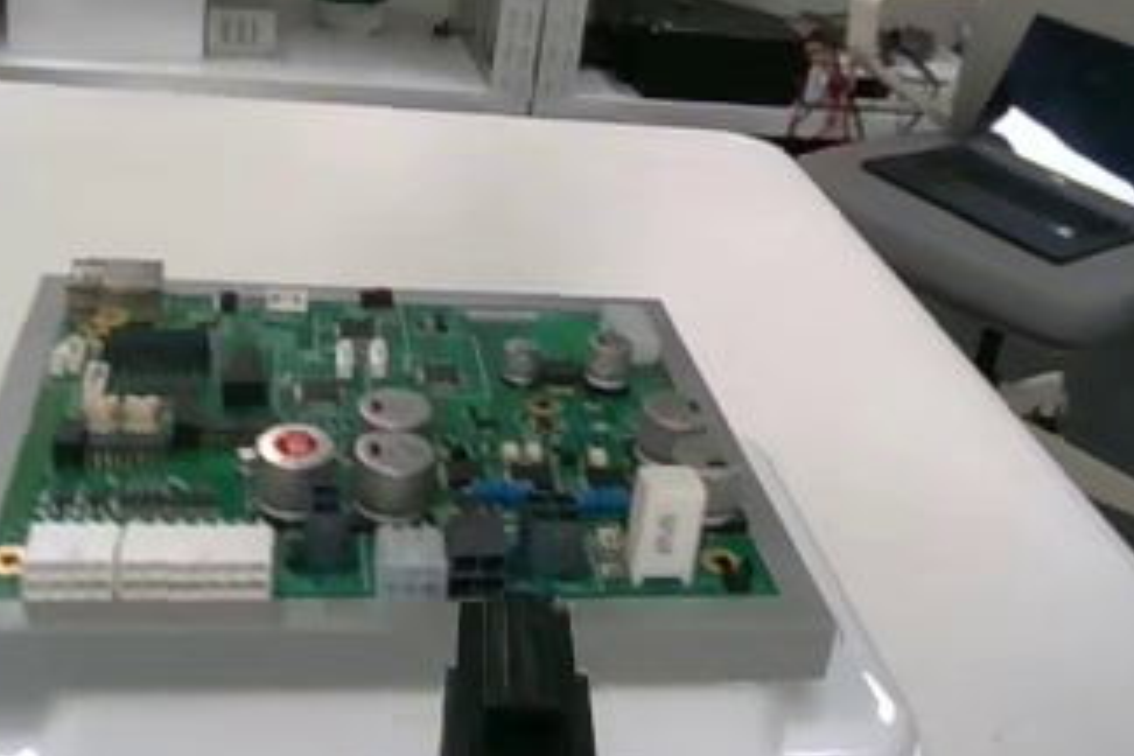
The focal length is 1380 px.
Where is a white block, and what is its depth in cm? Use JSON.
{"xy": [666, 516], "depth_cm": 30.4}
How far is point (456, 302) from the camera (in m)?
0.42
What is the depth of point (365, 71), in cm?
297.6
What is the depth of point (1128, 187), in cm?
179.7
